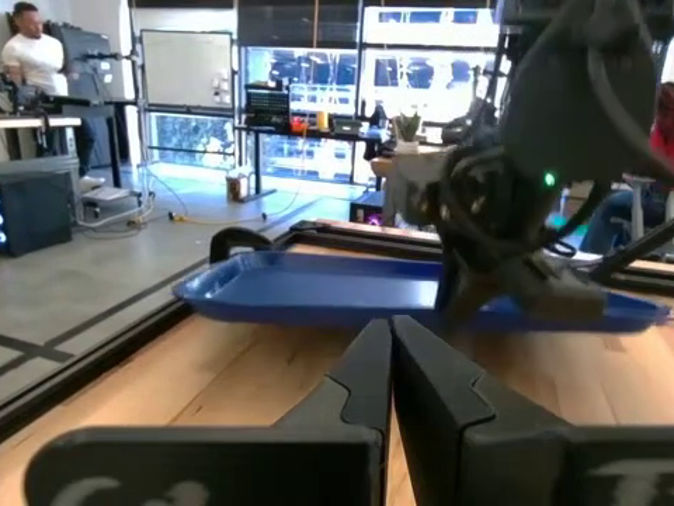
What is the depth value of the surface at 91,108? Answer: 3.51 m
Distance of the surface at 222,385 from the lens? Answer: 0.41 m
I want to know how far the surface at 369,375 is from the camera. Answer: 0.07 m
i need the depth for the surface at 398,97 Answer: 3.86 m
The surface at 200,75 is less than 2.5 m from camera, true? Answer yes or no. Answer: No
